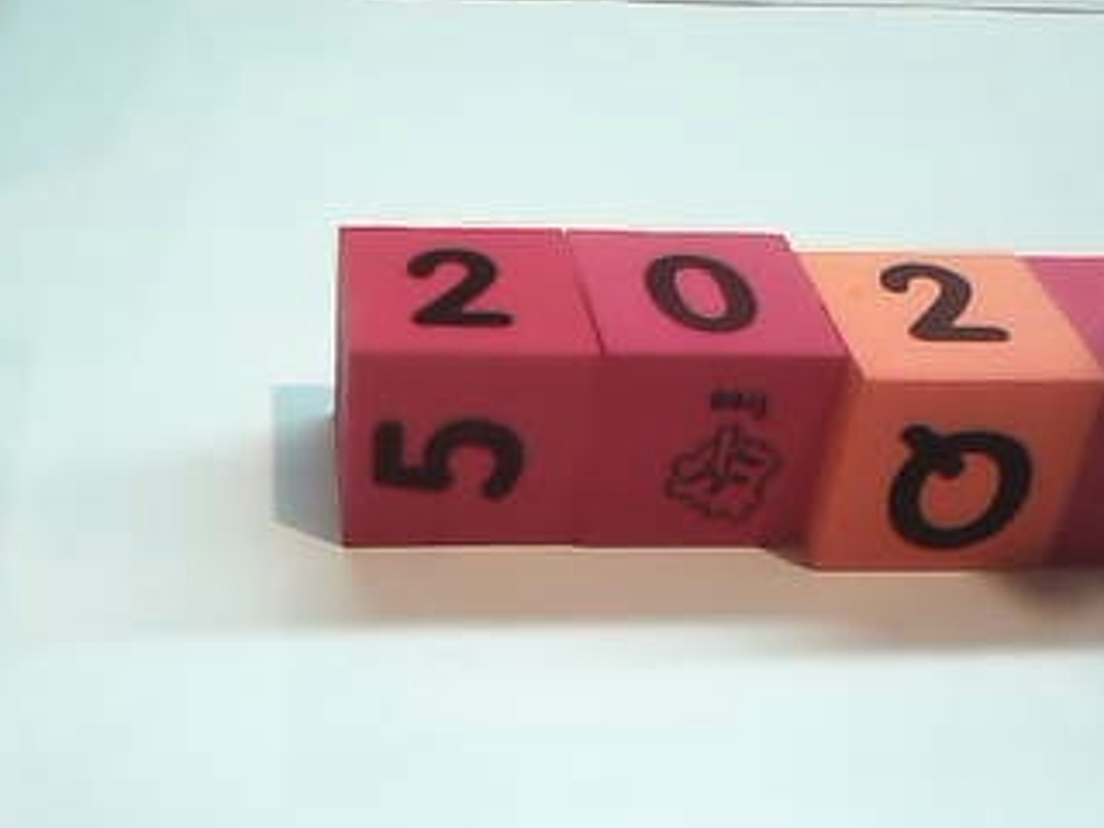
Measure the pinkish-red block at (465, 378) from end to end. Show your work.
Actual span ≈ 6.8 cm
Edges: (465, 229), (465, 543)
Apparent span = 543 - 229 = 314 px
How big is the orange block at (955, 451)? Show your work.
Actual span ≈ 6.8 cm
Edges: (955, 257), (955, 567)
Apparent span = 567 - 257 = 310 px
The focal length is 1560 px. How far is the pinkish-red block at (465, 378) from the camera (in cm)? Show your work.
Distance from the camera = focal length * actual span / apparent span = 1560 * 6.8 / 314 = 33.8 cm
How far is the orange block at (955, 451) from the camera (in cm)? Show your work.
Distance from the camera = focal length * actual span / apparent span = 1560 * 6.8 / 310 = 34.2 cm
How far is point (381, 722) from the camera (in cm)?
29.2
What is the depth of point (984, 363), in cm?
31.5
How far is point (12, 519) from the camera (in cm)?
33.2
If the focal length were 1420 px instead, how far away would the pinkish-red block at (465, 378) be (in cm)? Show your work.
Distance from the camera = focal length * actual span / apparent span = 1420 * 6.8 / 314 = 30.8 cm
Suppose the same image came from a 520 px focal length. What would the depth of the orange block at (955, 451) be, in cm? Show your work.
Distance from the camera = focal length * actual span / apparent span = 520 * 6.8 / 310 = 11.4 cm
